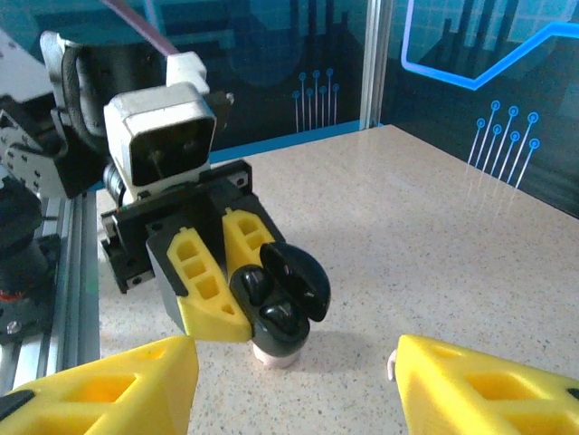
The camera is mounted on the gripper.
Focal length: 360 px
**Question:** Check the photo: how much farther is the spot at <562, 175> than the spot at <150, 251>, in millimeters? Roughly is fine. Say it as you would aloud.
**Answer:** Three hundred eighty-eight millimetres.

**Question:** Of the spot at <208, 61> and the spot at <111, 111>, which has the smaller depth?
**Answer:** The spot at <111, 111>.

**Question:** From the camera's viewpoint, is the spot at <98, 386> closer in than the spot at <465, 80>? (Y/N)
**Answer:** Y.

**Question:** What distance separates the spot at <208, 61> from the spot at <150, 251>, in millimeters? Roughly is fine. Say it as you would aloud.
**Answer:** Six hundred eighty-six millimetres.

**Question:** Is distance camera to the spot at <526, 137> smaller than 800 millimetres? (Y/N)
**Answer:** Y.

